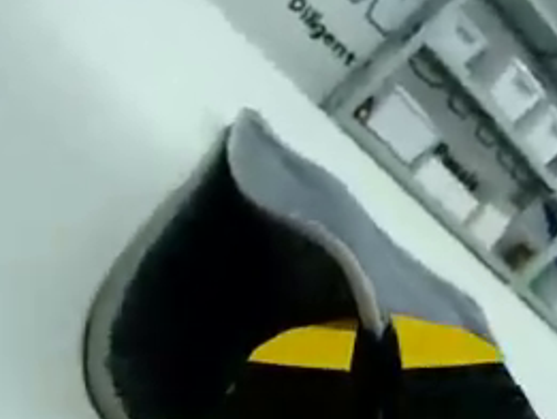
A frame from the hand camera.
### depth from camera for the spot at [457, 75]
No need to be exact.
198 cm

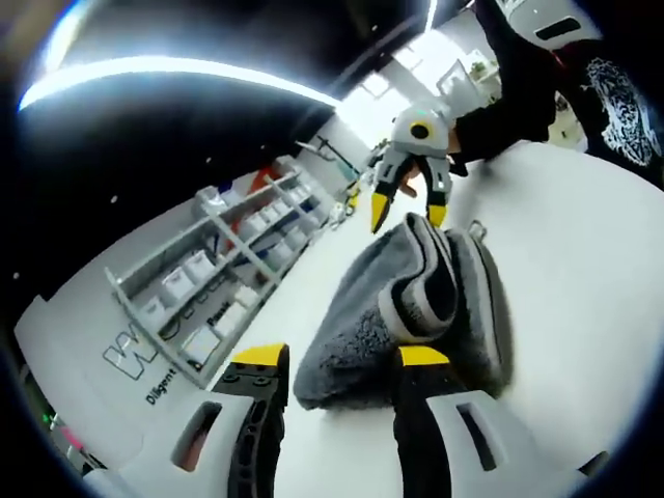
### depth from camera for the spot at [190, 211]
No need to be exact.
295 cm

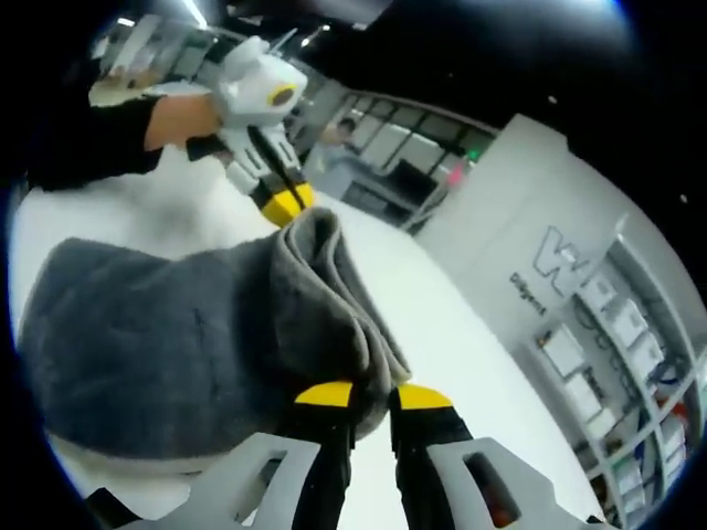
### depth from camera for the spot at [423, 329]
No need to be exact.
44 cm

